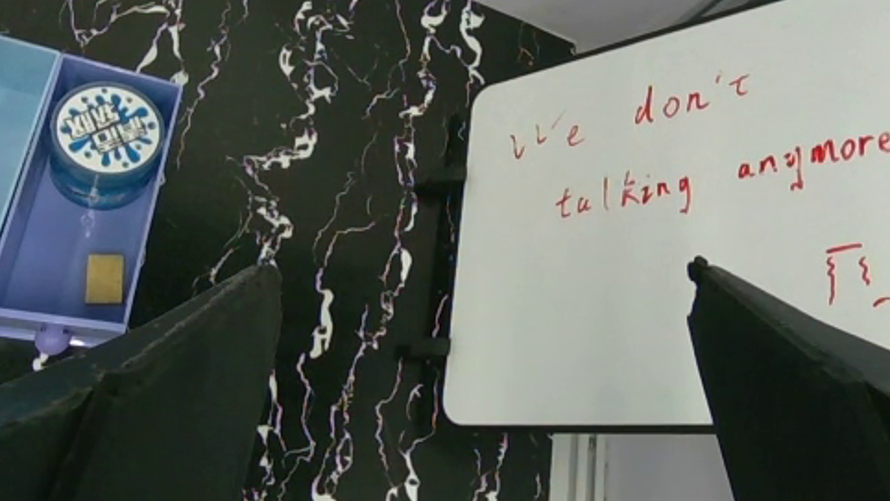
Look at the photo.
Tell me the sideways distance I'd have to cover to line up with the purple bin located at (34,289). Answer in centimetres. 28.9 cm to the left
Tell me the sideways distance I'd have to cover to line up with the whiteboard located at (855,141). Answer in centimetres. 22.9 cm to the right
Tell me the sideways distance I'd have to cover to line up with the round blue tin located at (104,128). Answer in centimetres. 23.6 cm to the left
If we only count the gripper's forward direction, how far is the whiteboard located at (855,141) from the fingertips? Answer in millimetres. 224 mm
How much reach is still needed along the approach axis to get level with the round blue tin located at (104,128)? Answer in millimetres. 237 mm
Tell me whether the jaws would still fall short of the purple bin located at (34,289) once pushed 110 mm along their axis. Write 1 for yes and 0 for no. 1
